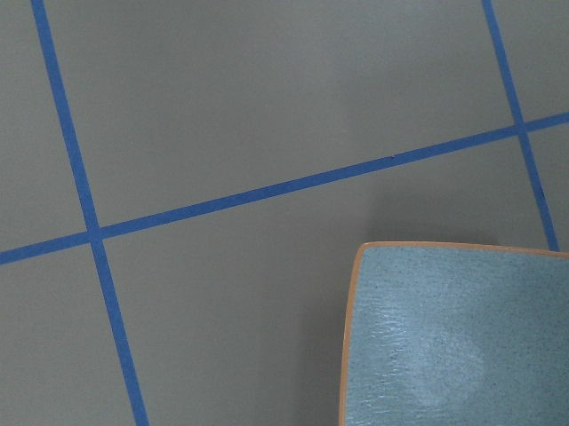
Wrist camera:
Input: Find the depth of pixel [500, 260]. I need it in inches. Leave out the unit.
Output: 12.9
Input: What is the distance between pixel [400, 131] and pixel [560, 83], measured point to point in inches? Leave out the unit.
Output: 6.9
Input: Tell me how far into the scene pixel [400, 131] sits, measured from the camera. I need it in inches. Leave out the unit.
Output: 15.1
Input: What's the straight distance from pixel [500, 260] over to pixel [228, 77] in inches? Leave out the unit.
Output: 10.8
